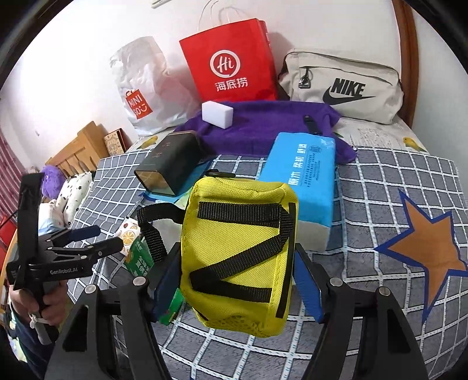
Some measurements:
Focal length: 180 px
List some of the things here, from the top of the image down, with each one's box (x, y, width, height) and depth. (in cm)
1. red paper bag: [180, 19, 97, 83]; 37.4 cm
2. white plastic bag: [110, 37, 90, 100]; 42.3 cm
3. white Nike bag: [279, 49, 124, 75]; 30.4 cm
4. purple towel: [175, 101, 181, 63]; 39.9 cm
5. white sponge: [202, 101, 31, 28]; 39.4 cm
6. black box: [134, 131, 69, 65]; 27.0 cm
7. blue tissue pack: [259, 132, 76, 120]; 19.6 cm
8. green snack packet: [124, 236, 30, 41]; 20.5 cm

